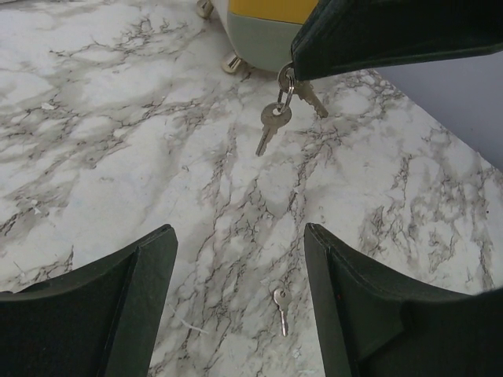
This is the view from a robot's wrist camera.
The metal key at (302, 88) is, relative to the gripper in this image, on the right.
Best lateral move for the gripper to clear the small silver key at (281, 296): left.
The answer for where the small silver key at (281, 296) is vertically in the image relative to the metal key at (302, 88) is down.
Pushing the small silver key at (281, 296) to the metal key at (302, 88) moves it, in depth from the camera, closer
